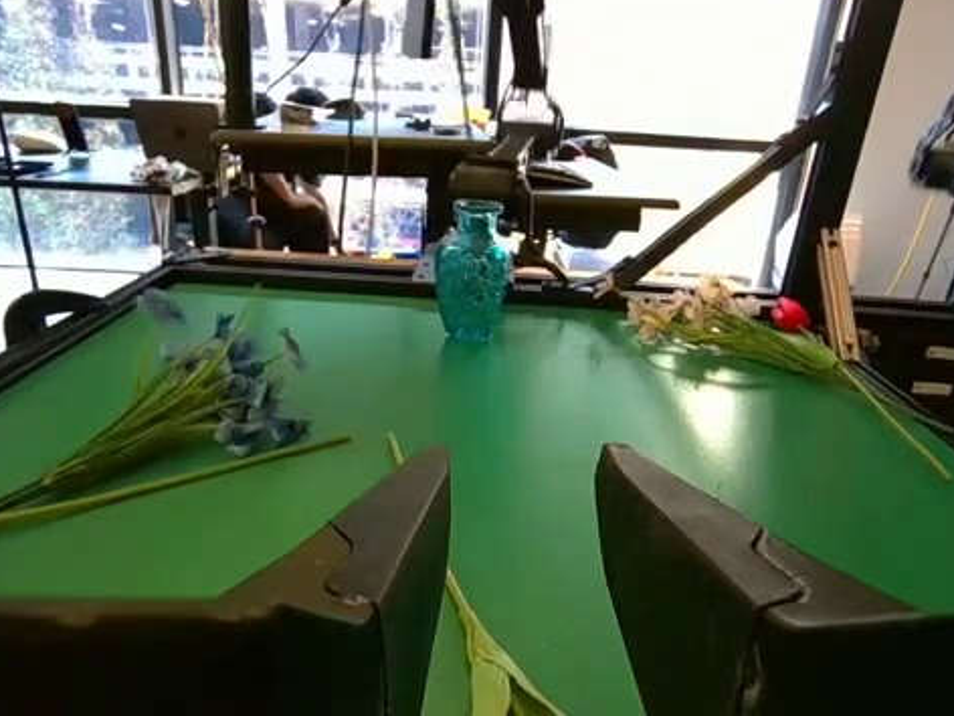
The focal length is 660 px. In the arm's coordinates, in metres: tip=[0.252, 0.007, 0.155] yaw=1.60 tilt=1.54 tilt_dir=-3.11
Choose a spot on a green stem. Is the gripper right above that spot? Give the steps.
Green stem: at (471, 656)
Spot straight below the gripper: below the image
Gap right in the image ≈ 0.001 m
Gap up in the image ≈ 0.121 m
Image right, in the arm's axes = (cos(yaw), sin(yaw)) = (cos(1.60), sin(1.60)) = (-0.029, 1.000)
Image up, in the arm's axes = (-sin(yaw), cos(yaw)) = (-1.000, -0.029)
Move = gap right × image right + gap up × image up = 0.001 × (-0.029, 1.000) + 0.121 × (-1.000, -0.029) = (-0.121, -0.003) m
Target = tip + move = (0.252, 0.007) + (-0.121, -0.003) = (0.131, 0.004) m
Distance to move = √((-0.121)² + (-0.003)²) = 0.121 m
Lined up (within 0.02 m)? 0.121 ≥ 0.02, so no
